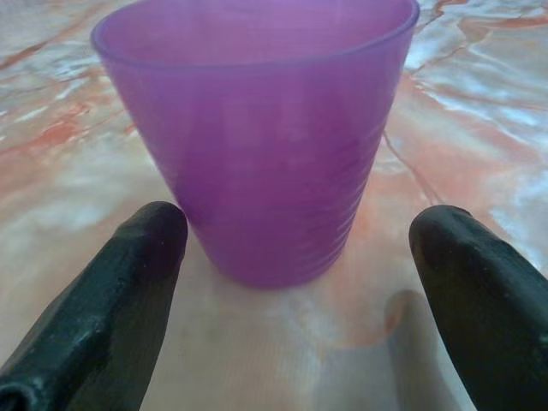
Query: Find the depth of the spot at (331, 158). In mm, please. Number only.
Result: 72
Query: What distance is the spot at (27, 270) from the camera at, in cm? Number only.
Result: 14
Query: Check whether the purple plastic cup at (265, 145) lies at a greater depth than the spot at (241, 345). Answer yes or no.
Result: no
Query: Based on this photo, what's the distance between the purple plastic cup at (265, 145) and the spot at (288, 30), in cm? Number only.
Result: 4
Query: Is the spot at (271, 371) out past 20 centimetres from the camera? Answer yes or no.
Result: no
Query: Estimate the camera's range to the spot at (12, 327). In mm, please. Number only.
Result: 117
